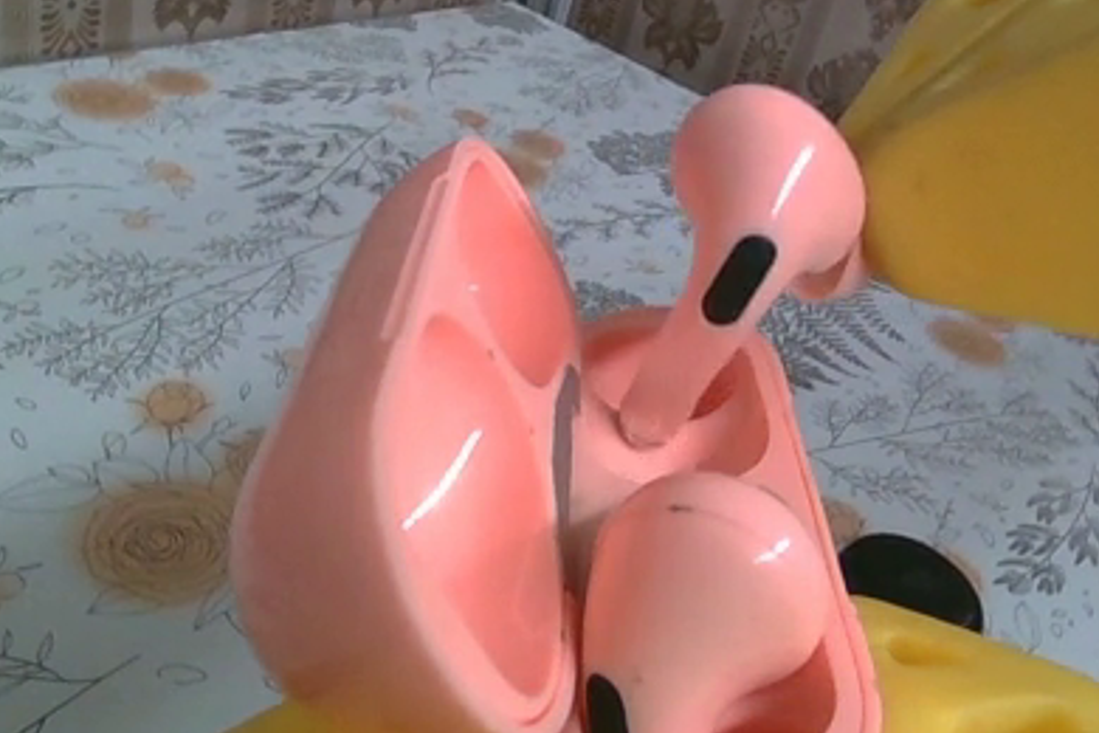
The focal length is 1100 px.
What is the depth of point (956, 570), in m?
0.34
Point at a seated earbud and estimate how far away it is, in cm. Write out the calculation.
Position in the image: (705, 599)
Edge pixels: (584, 630), (824, 630)
Size in pixels = 824 - 584 = 240 px
Real size: about 1.4 cm
Distance = focal length * real size / size in pixels = 1100 * 1.4 / 240 = 6.4 cm
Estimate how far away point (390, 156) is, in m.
0.52
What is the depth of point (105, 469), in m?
0.30
